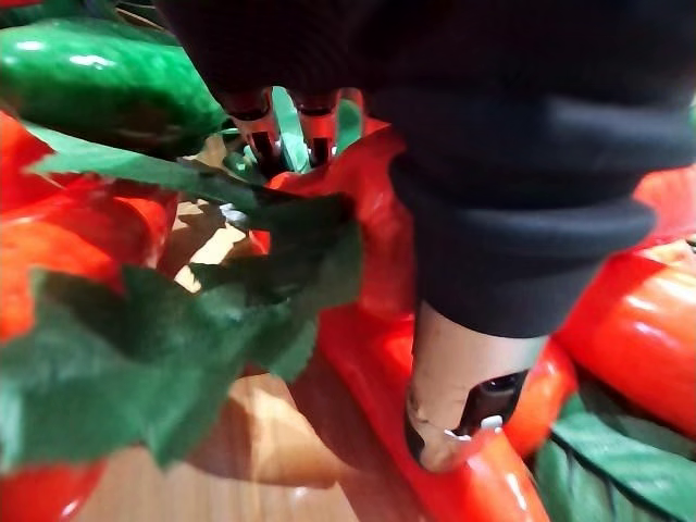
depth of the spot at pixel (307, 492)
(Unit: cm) 11.5 cm
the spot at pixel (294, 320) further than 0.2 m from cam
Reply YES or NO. NO
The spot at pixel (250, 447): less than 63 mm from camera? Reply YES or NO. NO
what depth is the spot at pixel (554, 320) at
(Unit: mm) 68 mm
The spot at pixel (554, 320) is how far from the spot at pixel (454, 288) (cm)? 2.2 cm
